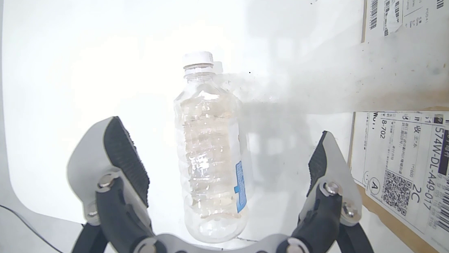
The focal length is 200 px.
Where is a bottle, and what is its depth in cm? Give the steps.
Pixel: (206, 111)
Edge pixels: (201, 51), (217, 242)
Span in pixels = √((217 - 201)² + (242 - 51)²) = 192 px
Actual span ≈ 18.0 cm
Distance from the camera = focal length × actual span / span in pixels = 200 × 18.0 / 192 = 18.8 cm
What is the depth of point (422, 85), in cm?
12.7
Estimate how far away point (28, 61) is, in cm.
24.5
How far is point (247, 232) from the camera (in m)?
0.245
